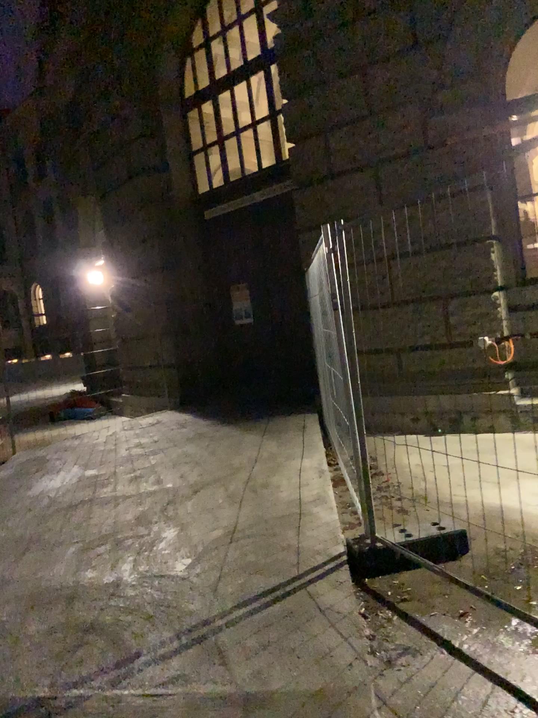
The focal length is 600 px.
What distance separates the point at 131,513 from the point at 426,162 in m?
3.21

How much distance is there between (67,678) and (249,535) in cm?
146

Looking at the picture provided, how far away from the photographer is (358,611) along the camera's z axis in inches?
112

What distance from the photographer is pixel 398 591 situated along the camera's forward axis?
3035 mm

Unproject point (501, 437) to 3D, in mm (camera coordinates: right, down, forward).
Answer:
(930, 343, 2377)

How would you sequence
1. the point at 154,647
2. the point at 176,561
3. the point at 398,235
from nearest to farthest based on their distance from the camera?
the point at 154,647 → the point at 398,235 → the point at 176,561

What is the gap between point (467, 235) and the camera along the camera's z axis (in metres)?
2.43

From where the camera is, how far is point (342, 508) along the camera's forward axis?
4000mm

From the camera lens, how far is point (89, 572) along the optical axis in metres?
3.52

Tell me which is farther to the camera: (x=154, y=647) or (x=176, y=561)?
(x=176, y=561)

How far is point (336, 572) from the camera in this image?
3.19m

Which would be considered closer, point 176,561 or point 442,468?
point 442,468

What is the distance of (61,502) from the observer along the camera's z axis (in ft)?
16.3

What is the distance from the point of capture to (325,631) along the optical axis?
8.78 feet

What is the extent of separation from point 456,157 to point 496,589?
189 centimetres

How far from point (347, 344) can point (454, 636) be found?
5.21 ft

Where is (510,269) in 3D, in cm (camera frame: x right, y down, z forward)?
(89, -30, 220)

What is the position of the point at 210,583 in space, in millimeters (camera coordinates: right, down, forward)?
(-309, 1245, 3207)

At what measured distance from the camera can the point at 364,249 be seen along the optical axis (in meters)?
3.21

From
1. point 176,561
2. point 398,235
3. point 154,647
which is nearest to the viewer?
point 154,647

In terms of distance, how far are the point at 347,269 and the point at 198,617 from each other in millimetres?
1962

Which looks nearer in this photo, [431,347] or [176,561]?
[431,347]

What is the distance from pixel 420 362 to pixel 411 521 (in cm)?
126
